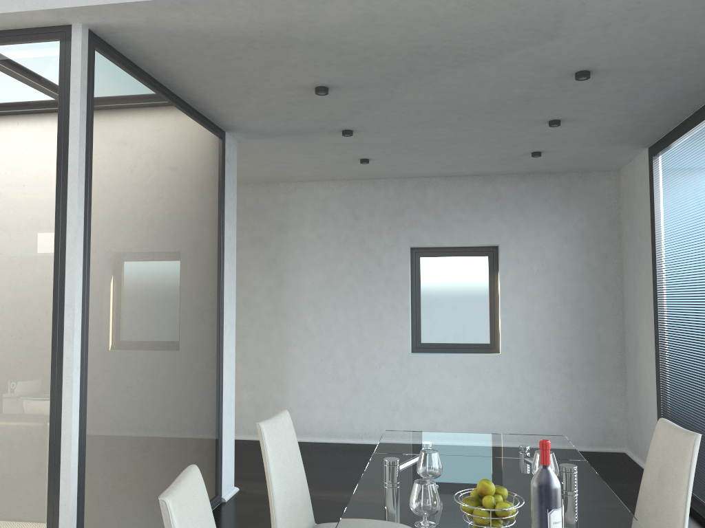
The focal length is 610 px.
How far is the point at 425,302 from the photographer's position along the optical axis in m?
6.39

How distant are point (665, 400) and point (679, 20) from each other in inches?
123

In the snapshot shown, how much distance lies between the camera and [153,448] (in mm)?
3394

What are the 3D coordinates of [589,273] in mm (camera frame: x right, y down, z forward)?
(2307, 97, 5938)

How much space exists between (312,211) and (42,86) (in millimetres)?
3766

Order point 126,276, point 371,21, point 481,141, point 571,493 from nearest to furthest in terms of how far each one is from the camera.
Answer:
point 571,493
point 371,21
point 126,276
point 481,141

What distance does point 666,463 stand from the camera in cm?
227

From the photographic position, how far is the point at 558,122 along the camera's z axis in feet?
14.0

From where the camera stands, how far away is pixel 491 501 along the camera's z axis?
1.77 metres

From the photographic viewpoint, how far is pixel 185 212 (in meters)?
3.85

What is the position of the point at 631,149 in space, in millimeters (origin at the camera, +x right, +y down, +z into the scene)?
(2339, -961, 5116)

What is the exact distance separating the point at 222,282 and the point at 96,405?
1.68 meters

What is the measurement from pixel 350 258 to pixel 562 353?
7.53 ft

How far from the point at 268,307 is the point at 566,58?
13.5 feet

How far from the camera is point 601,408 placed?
5.85 meters

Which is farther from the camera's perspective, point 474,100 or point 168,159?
point 474,100

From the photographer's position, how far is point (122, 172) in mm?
3116

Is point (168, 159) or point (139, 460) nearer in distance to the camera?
point (139, 460)

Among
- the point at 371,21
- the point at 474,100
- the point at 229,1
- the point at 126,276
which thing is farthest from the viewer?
the point at 474,100

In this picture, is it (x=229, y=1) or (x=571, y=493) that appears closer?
(x=571, y=493)

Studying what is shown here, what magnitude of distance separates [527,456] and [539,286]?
350 cm

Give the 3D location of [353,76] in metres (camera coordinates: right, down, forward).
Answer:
(0.01, -1.06, 3.44)

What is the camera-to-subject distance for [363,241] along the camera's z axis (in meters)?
6.31
